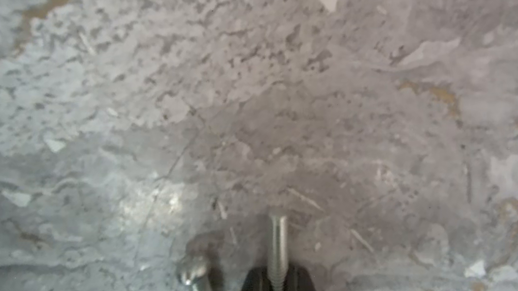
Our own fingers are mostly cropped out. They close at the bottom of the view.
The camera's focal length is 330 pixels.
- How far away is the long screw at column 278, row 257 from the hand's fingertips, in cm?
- about 1.0 centimeters
